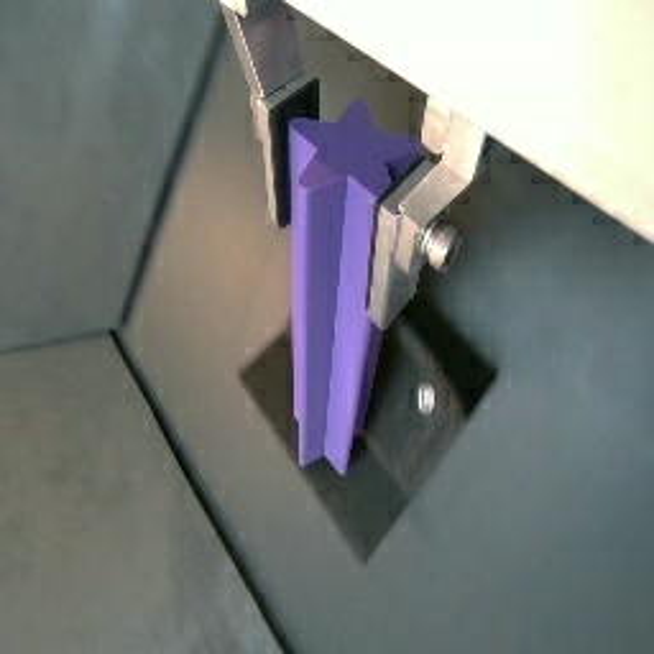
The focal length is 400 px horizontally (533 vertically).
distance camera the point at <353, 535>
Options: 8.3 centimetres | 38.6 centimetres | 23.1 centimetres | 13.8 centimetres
23.1 centimetres
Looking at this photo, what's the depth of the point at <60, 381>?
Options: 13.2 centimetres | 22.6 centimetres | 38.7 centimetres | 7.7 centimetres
38.7 centimetres
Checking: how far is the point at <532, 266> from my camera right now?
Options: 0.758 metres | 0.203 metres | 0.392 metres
0.203 metres
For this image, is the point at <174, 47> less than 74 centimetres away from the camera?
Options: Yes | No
Yes
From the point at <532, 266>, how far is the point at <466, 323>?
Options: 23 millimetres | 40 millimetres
40 millimetres
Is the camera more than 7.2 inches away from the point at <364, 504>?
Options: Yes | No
Yes
